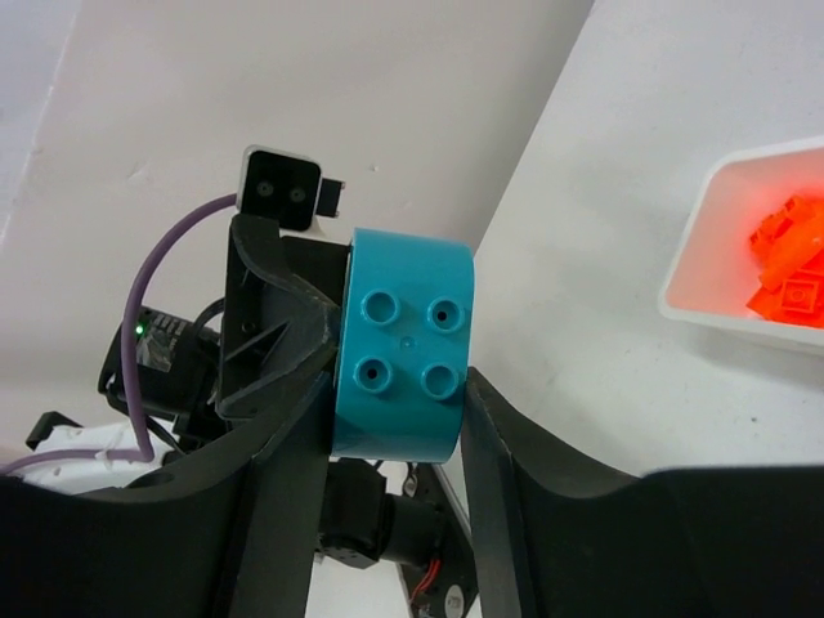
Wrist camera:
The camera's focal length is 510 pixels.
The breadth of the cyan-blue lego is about 32 mm.
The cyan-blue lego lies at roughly 130 mm from the camera.
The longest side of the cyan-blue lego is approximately 59 mm.
